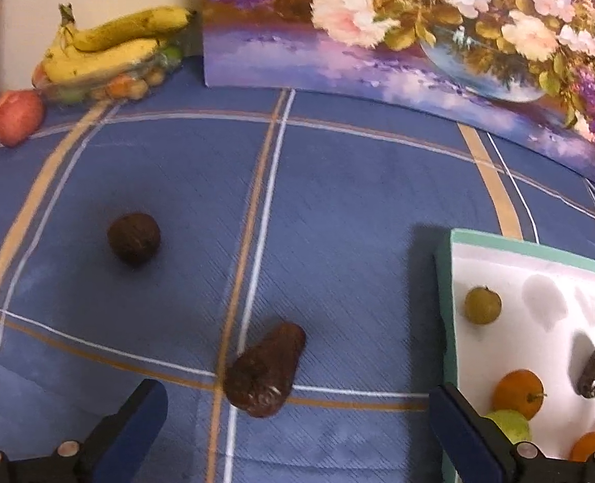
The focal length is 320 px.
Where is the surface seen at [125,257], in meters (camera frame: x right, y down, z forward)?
(-0.111, 0.007, 0.181)

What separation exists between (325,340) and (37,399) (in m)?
0.20

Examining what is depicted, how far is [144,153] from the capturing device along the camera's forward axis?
0.828 ft

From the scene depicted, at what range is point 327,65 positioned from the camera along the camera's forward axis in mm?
297

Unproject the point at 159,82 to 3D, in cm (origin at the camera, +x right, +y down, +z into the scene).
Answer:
(-16.4, -20.1, 32.4)

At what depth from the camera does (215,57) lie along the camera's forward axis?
295mm

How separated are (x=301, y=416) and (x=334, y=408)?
0.02 meters

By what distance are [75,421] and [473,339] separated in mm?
264

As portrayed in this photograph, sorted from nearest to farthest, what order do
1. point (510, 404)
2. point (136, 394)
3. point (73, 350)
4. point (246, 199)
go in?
point (136, 394)
point (510, 404)
point (73, 350)
point (246, 199)

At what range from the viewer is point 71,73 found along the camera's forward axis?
0.26m

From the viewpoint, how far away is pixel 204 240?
20.6 cm

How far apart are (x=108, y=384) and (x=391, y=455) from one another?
0.17 m

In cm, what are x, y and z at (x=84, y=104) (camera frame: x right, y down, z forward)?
(-27.2, -19.2, 31.3)

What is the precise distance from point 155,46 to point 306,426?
391mm

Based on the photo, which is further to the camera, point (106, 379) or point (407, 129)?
point (407, 129)

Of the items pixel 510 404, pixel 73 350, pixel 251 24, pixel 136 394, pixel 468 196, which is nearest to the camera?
pixel 136 394

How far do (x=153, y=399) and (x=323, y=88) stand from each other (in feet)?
1.08

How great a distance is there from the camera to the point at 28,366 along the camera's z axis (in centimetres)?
14.6

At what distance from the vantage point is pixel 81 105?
31.3cm

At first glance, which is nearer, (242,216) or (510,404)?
(510,404)

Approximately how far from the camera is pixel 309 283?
194 mm

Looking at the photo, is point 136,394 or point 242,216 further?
point 242,216

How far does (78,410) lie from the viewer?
0.451ft
